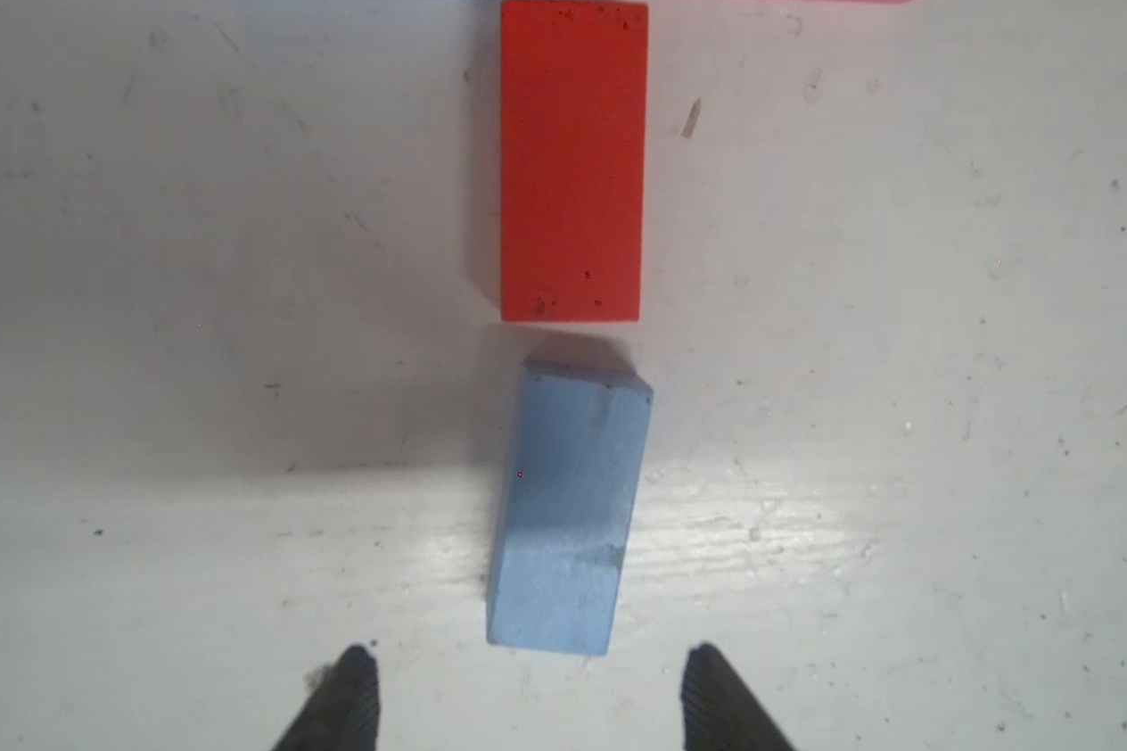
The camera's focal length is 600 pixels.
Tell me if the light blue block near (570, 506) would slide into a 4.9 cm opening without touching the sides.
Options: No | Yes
Yes

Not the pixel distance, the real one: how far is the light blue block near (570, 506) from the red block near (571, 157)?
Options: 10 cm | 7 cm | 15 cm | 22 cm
7 cm

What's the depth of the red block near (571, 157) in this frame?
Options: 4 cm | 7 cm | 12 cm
12 cm

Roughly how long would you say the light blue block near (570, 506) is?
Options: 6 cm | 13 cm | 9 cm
6 cm

